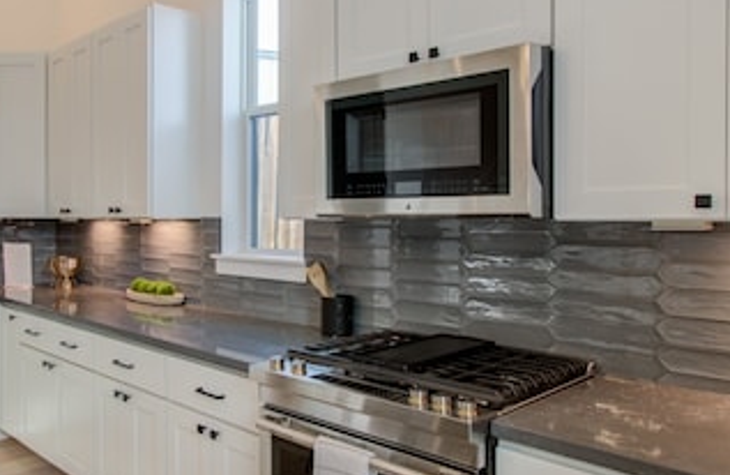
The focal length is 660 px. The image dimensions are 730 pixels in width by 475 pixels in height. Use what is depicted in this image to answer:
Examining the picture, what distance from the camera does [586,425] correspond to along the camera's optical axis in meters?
1.62

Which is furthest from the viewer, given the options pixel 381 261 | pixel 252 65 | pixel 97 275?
pixel 97 275

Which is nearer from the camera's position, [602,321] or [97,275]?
[602,321]

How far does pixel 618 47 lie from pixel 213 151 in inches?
87.2

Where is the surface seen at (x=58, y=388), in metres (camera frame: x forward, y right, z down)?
(3.33, -1.64, 0.80)

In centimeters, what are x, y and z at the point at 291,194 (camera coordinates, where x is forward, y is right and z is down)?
(255, -30, -17)

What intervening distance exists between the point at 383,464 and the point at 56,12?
449cm

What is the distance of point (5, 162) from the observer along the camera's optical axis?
13.6 feet

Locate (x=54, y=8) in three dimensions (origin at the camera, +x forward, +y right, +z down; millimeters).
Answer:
(4760, -2394, -1762)

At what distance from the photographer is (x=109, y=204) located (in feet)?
12.0

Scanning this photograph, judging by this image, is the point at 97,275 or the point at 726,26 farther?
the point at 97,275

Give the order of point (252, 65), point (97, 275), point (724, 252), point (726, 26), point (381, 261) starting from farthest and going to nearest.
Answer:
point (97, 275)
point (252, 65)
point (381, 261)
point (724, 252)
point (726, 26)

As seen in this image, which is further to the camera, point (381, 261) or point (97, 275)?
point (97, 275)

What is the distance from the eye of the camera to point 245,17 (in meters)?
3.43

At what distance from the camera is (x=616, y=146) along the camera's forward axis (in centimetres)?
180

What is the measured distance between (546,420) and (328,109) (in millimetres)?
1247

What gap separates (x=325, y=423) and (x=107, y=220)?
260 centimetres

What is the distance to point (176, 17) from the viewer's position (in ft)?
11.2

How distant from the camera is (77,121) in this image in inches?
153

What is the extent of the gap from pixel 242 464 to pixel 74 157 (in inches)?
99.4

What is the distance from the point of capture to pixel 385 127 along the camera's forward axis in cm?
219

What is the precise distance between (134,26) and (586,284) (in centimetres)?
261

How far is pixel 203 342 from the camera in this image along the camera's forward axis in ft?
8.26
